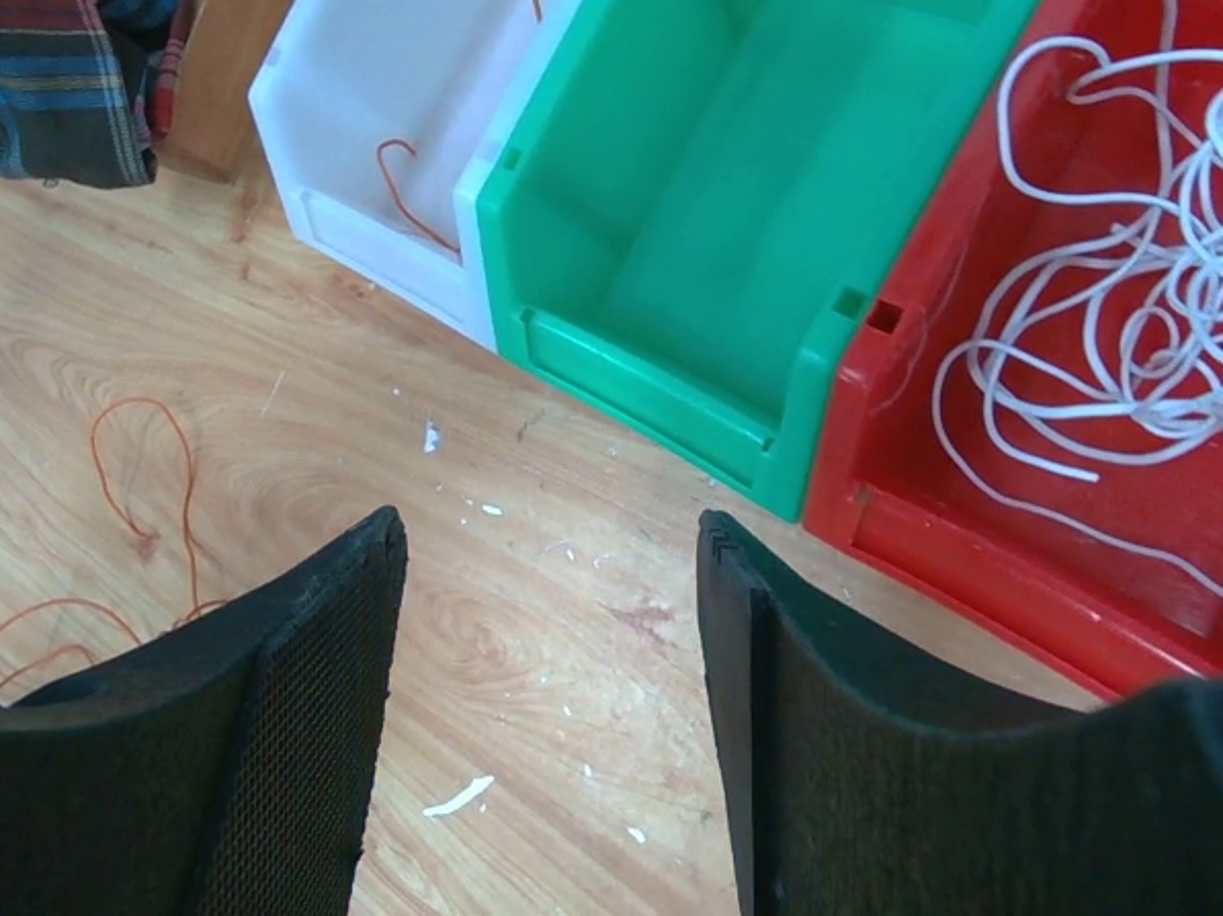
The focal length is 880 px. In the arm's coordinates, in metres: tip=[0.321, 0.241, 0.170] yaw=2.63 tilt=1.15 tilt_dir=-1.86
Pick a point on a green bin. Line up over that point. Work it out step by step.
Green bin: pixel (752, 179)
Going straight down, the gripper lands at: (781, 577)
Gap right in the image ≈ -0.002 m
Gap up in the image ≈ 0.138 m
Image right, in the arm's axes = (cos(yaw), sin(yaw)) = (cos(2.63), sin(2.63)) = (-0.872, 0.490)
Image up, in the arm's axes = (-sin(yaw), cos(yaw)) = (-0.490, -0.872)
Move = gap right × image right + gap up × image up = -0.002 × (-0.872, 0.490) + 0.138 × (-0.490, -0.872) = (-0.066, -0.121) m
New position = tip + move = (0.321, 0.241) + (-0.066, -0.121) = (0.255, 0.120) m
Distance to move = √((-0.066)² + (-0.121)²) = 0.138 m
Lined up before moving (within 0.02 m)? 0.138 ≥ 0.02, so no
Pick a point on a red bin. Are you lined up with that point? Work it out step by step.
Red bin: pixel (957, 527)
Going straight down, the gripper lands at: (781, 577)
Gap right in the image ≈ 0.057 m
Gap up in the image ≈ 0.009 m
Image right, in the arm's axes = (cos(yaw), sin(yaw)) = (cos(2.63), sin(2.63)) = (-0.872, 0.490)
Image up, in the arm's axes = (-sin(yaw), cos(yaw)) = (-0.490, -0.872)
Move = gap right × image right + gap up × image up = 0.057 × (-0.872, 0.490) + 0.009 × (-0.490, -0.872) = (-0.054, 0.020) m
New position = tip + move = (0.321, 0.241) + (-0.054, 0.020) = (0.267, 0.261) m
Distance to move = √((-0.054)² + 0.020²) = 0.058 m
Lined up (within 0.02 m)? 0.058 ≥ 0.02, so no
